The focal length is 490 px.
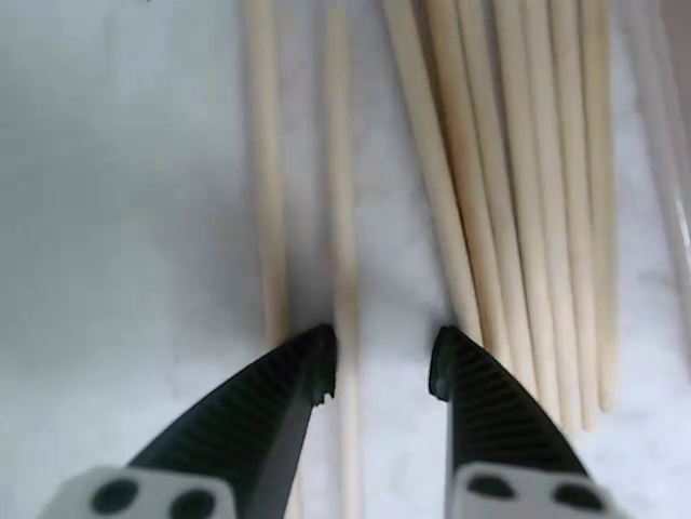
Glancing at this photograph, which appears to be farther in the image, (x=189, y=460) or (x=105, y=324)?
(x=105, y=324)

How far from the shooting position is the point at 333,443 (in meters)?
0.140

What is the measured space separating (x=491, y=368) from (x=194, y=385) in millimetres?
78

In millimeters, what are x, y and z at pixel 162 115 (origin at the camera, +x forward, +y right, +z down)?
(114, -45, -34)

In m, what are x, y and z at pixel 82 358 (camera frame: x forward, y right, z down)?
(0.127, -0.071, 0.026)

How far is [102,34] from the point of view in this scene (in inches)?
4.26

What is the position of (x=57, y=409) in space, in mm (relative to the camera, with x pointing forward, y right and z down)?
(130, -79, 40)

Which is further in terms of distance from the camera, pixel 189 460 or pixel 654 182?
pixel 654 182

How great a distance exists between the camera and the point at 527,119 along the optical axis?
0.119 meters

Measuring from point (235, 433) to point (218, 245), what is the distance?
50mm

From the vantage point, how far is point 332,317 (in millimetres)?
133

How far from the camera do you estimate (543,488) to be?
7.5cm

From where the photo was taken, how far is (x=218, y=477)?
8.1 centimetres

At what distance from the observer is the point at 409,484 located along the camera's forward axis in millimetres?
146

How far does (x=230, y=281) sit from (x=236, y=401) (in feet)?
0.122

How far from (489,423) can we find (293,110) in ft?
0.268

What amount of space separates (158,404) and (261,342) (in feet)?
0.107

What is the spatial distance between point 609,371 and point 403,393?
0.194ft

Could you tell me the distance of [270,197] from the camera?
0.394 ft

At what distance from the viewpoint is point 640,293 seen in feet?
0.443
